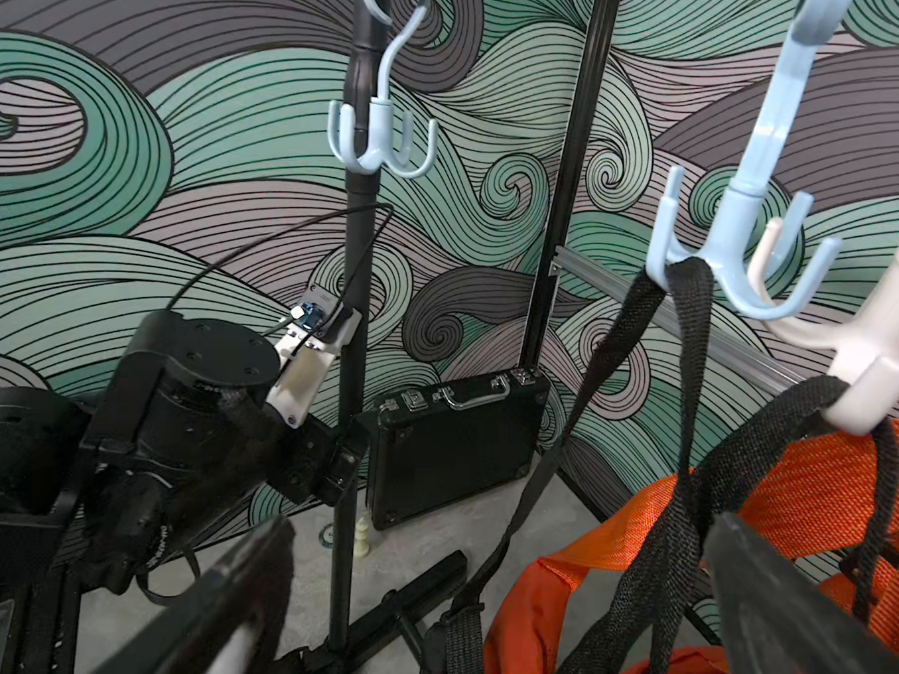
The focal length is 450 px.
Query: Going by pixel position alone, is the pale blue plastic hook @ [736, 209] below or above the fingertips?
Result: Above.
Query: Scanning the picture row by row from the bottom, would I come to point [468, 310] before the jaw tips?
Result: No.
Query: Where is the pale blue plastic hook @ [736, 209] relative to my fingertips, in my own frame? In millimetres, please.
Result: Right: 94 mm; up: 35 mm; forward: 104 mm.
